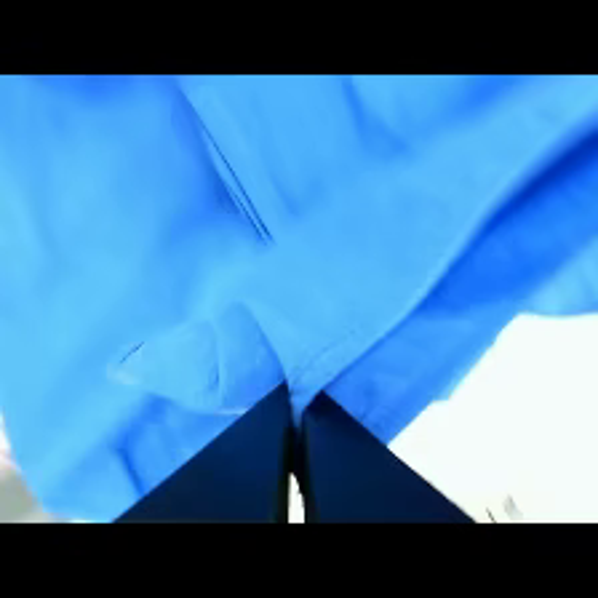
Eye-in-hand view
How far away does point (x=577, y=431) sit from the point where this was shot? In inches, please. 18.0 in
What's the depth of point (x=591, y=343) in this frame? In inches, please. 17.2 in
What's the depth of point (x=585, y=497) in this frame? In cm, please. 47.4 cm
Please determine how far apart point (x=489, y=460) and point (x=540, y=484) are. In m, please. 0.039 m
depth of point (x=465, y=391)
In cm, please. 44.7 cm
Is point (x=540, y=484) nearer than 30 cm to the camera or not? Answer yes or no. no
